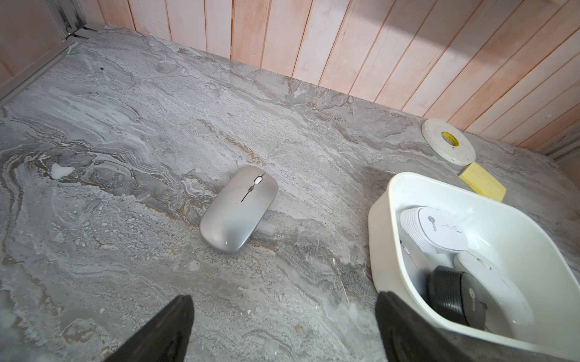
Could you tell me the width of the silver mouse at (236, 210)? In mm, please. Around 54 mm
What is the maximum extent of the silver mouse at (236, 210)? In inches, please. Around 4.1 in
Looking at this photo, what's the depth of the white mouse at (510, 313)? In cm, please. Around 23.0 cm
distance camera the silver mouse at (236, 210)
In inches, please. Around 8.7 in
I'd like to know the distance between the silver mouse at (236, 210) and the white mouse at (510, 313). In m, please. Around 0.329 m
